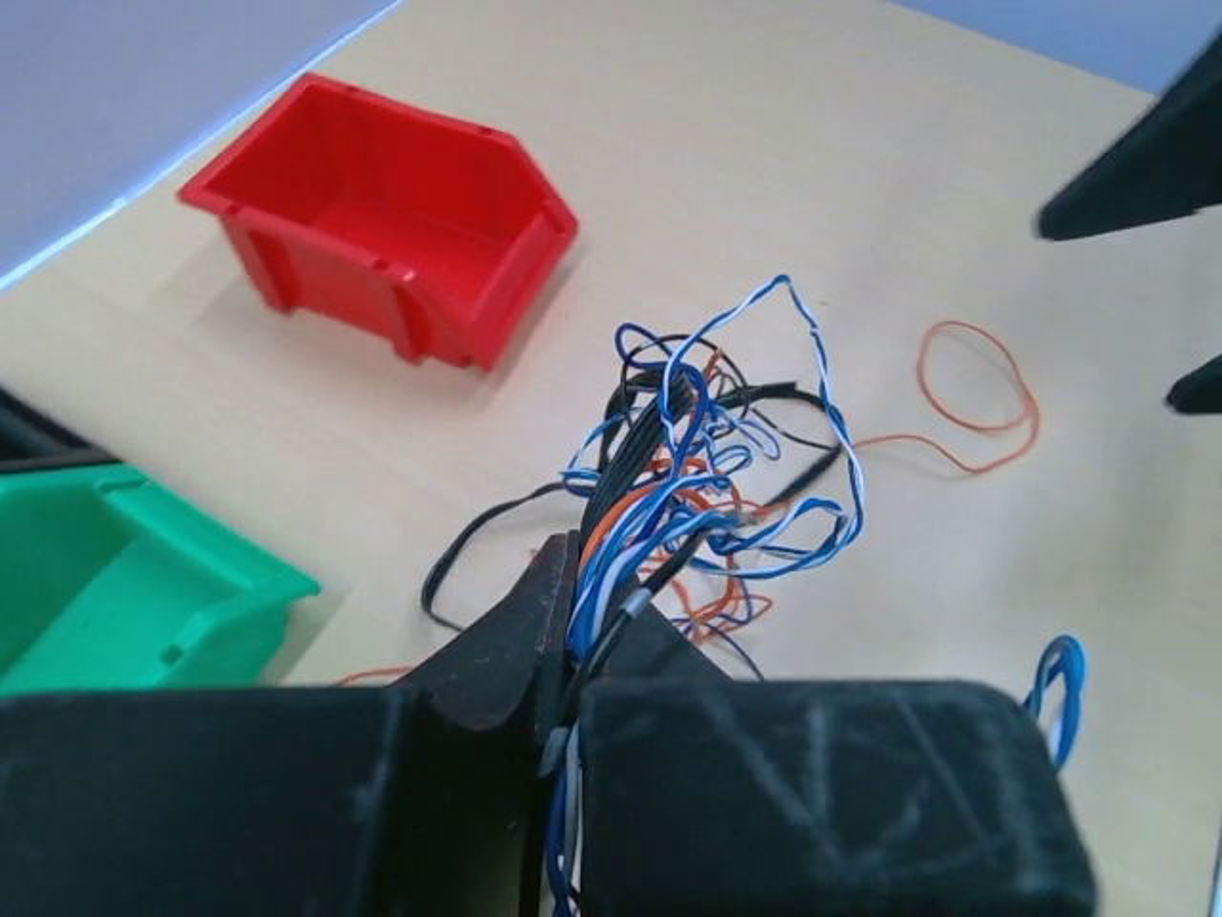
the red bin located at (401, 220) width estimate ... 128 millimeters.
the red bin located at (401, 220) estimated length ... 188 millimeters.
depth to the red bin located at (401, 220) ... 486 millimeters.
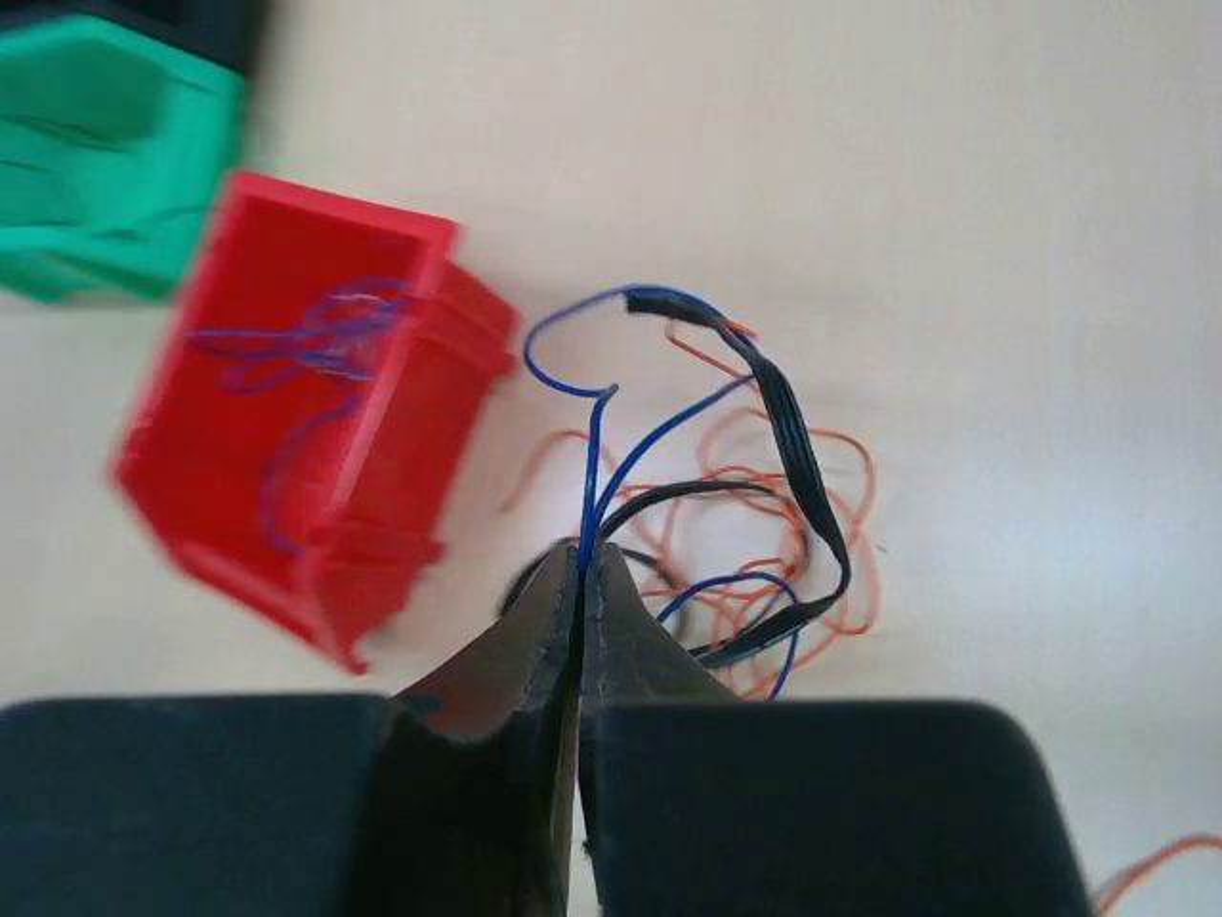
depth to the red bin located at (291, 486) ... 363 millimeters.
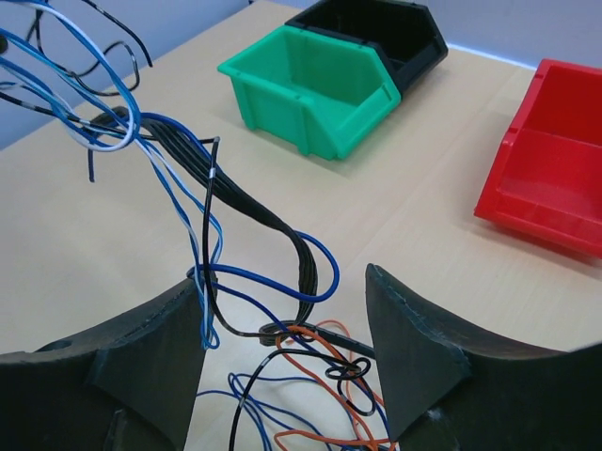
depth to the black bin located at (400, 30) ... 500 millimeters.
